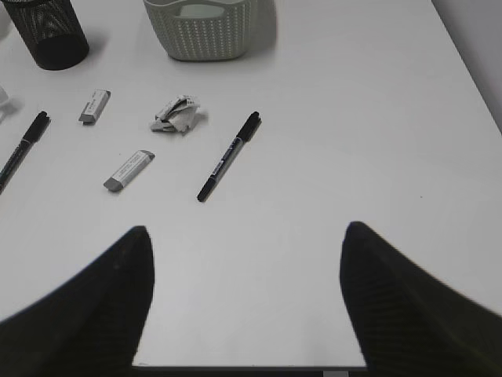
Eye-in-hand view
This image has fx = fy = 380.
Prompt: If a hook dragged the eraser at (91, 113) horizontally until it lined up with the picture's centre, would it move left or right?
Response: right

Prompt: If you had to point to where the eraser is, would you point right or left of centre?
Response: left

